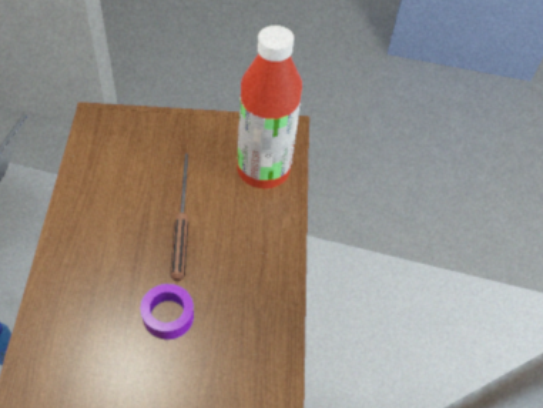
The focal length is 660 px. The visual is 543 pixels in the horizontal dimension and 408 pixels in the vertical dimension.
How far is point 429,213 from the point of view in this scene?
215.5 cm

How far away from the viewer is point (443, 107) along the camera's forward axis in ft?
8.01

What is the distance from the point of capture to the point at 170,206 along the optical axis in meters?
0.69

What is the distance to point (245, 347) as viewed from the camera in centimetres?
59.7

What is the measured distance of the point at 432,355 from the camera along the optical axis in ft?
3.49

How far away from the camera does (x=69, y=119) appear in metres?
2.27

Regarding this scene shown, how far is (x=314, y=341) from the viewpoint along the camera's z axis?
1.06 metres

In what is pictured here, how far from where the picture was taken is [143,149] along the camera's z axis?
73.0 cm
